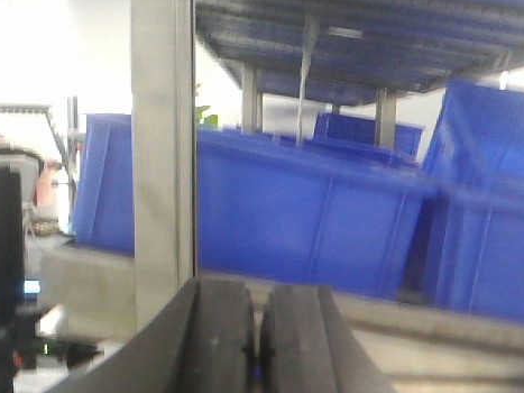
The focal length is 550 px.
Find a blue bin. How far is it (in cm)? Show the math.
Location: (103, 221)
Edges: (103, 115), (103, 248)
Apparent size = 248 − 115 = 133 px
Real size ≈ 16.6 cm
Distance from the camera = focal length × real size ÷ apparent size = 550 × 16.6 ÷ 133 = 68.6 cm
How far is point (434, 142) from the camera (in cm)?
91.9
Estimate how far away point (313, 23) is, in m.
1.484
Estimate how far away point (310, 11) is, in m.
1.402
